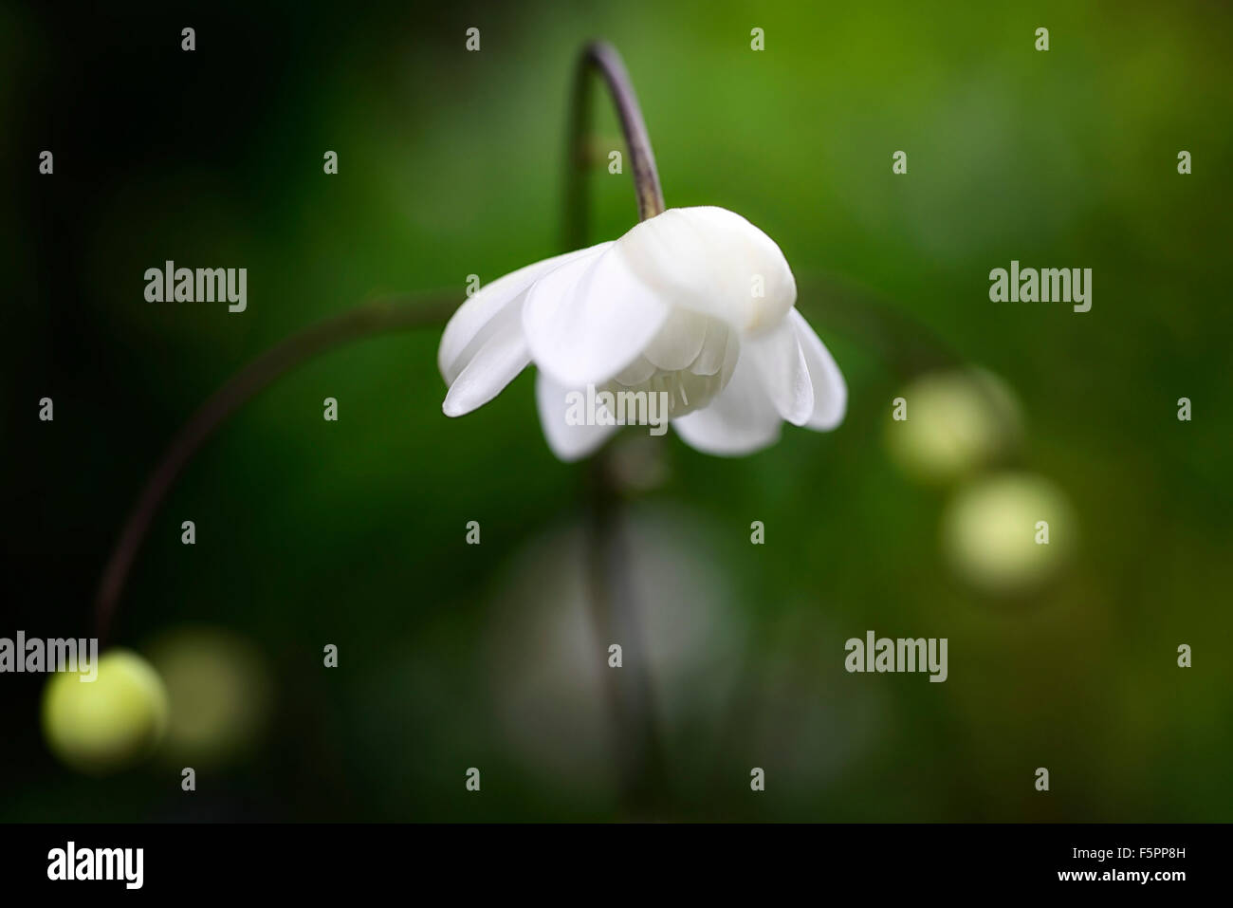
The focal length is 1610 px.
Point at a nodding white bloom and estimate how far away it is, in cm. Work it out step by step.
Position in the image: (653, 336)
Edges: (445, 332), (818, 340)
Apparent size = sqrt((818 - 445)^2 + (340 - 332)^2) = 373 px
Actual size ≈ 3.2 cm
Depth = focal length * actual size / apparent size = 1610 * 3.2 / 373 = 13.8 cm
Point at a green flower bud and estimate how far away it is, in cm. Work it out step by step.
Position in the image: (105, 713)
Edges: (50, 747), (161, 681)
Apparent size = sqrt((161 - 50)^2 + (747 - 681)^2) = 129 px
Actual size ≈ 1.3 cm
Depth = focal length * actual size / apparent size = 1610 * 1.3 / 129 = 16.2 cm
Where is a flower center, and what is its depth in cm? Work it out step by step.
Position in the image: (683, 364)
Edges: (602, 389), (736, 338)
Apparent size = sqrt((736 - 602)^2 + (389 - 338)^2) = 143 px
Actual size ≈ 1.3 cm
Depth = focal length * actual size / apparent size = 1610 * 1.3 / 143 = 14.6 cm
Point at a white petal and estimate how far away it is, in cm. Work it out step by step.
Position in the image: (713, 266)
Edges: (629, 231), (794, 300)
Apparent size = sqrt((794 - 629)^2 + (300 - 231)^2) = 179 px
Actual size ≈ 1.5 cm
Depth = focal length * actual size / apparent size = 1610 * 1.5 / 179 = 13.5 cm
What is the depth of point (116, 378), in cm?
22.1
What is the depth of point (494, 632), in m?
0.225
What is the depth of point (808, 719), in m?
0.217
